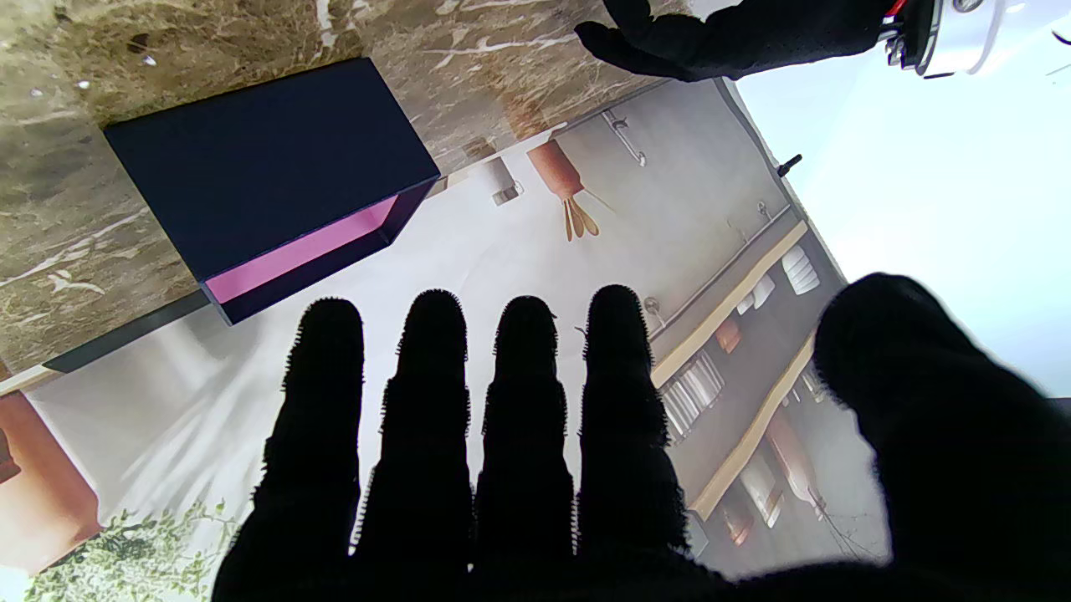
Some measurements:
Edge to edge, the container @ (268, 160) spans 12.4cm.
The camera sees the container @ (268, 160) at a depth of 20.9cm.
